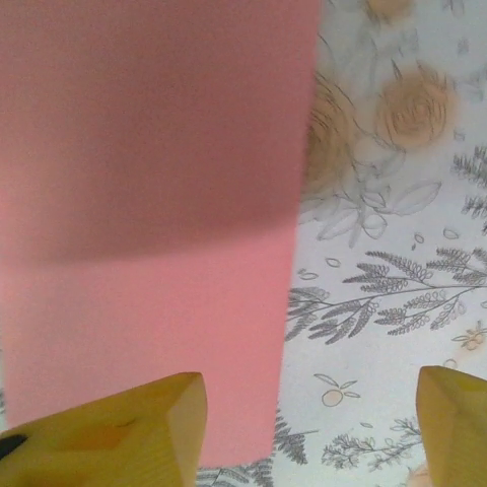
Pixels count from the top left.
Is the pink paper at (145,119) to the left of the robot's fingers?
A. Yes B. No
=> A. Yes
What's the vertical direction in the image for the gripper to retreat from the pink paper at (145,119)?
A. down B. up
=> A. down
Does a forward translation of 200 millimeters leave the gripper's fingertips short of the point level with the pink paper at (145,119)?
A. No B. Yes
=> A. No
